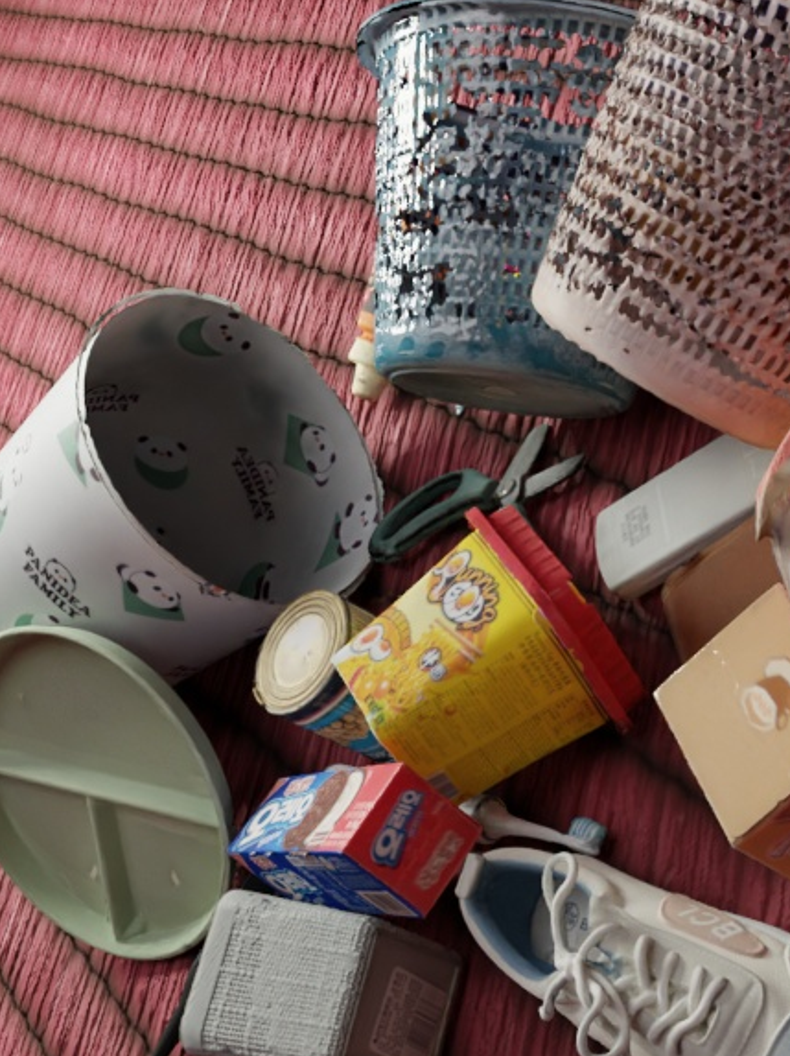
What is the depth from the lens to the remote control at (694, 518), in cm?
88.6
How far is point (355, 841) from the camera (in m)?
0.866
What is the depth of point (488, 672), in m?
0.811
